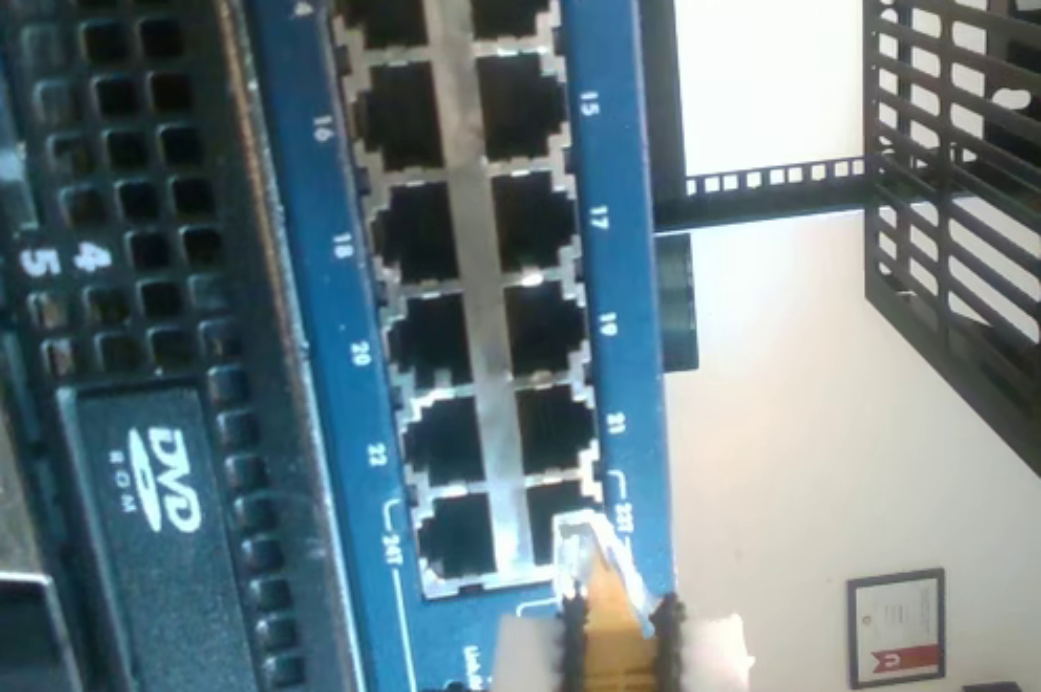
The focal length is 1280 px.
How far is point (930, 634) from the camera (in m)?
3.713
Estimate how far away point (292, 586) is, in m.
0.157
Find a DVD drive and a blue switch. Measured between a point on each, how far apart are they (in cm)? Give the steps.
DVD drive: at (166, 500), depth ≈ 15.0 cm
Blue switch: at (450, 246), depth ≈ 15.5 cm
Offset in the image plane ≈ 4.4 cm
Depth offset = 15.5 − 15.0 = 0.5 cm
Distance = √(offset in the image plane² + depth offset²) = √(4.4² + 0.5²) = 4.4 cm
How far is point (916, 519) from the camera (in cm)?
334.6
